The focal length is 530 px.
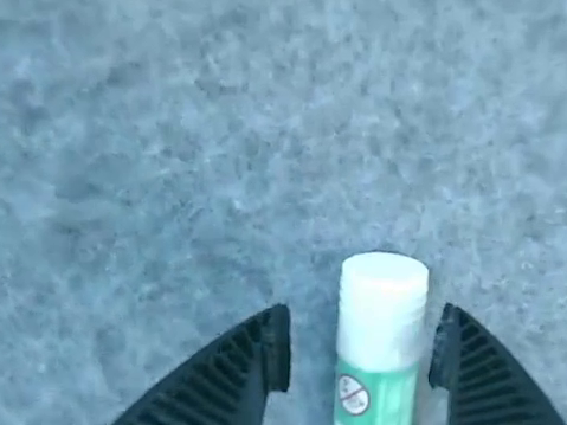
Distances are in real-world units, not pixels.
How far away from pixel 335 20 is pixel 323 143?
27mm

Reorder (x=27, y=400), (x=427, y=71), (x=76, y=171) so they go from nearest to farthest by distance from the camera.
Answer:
(x=427, y=71) < (x=76, y=171) < (x=27, y=400)

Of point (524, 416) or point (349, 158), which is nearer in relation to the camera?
point (524, 416)

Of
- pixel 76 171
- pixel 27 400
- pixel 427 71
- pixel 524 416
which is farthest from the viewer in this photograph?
pixel 27 400

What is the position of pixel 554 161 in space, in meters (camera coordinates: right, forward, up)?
(0.061, 0.117, 0.012)

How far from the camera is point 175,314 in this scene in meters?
0.144

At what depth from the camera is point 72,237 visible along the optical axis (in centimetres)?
14.3

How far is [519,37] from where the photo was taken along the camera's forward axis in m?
0.112

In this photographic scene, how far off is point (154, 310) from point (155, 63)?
2.49 inches

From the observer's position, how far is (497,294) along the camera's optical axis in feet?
0.419

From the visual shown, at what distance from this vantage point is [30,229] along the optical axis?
0.475 ft

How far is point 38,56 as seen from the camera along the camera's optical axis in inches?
5.22

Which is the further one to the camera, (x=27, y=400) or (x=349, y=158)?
(x=27, y=400)

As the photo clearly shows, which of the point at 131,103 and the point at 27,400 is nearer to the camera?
the point at 131,103

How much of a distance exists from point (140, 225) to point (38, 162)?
0.029m

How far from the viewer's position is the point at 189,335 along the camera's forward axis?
0.476 feet

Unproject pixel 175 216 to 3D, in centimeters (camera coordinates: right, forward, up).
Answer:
(-2.7, 13.6, -0.1)

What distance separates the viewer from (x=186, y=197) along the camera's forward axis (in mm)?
134

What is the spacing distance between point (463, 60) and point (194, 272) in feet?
0.272

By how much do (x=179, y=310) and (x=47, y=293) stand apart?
3.6 cm

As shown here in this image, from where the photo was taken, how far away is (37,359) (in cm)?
15.6

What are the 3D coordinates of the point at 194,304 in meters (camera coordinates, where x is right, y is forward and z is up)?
(-0.023, 0.142, -0.024)

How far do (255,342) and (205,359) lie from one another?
0.012 m
